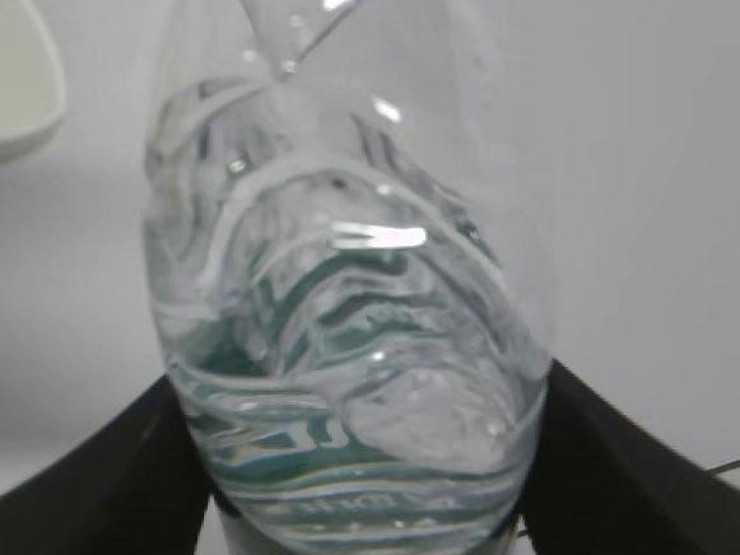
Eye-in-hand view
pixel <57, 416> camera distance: 281 millimetres
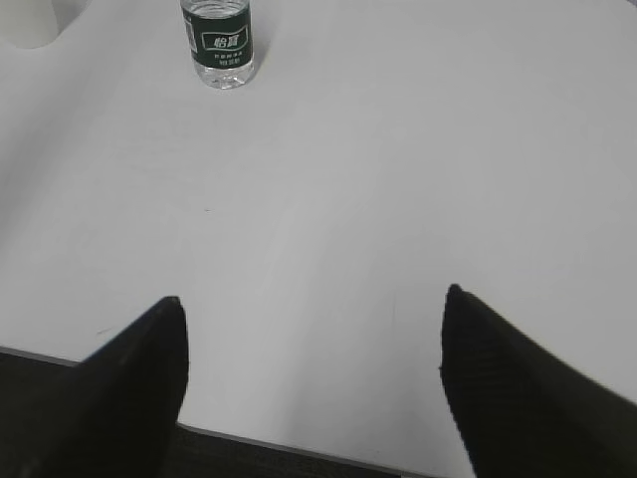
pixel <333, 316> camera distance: 355 millimetres
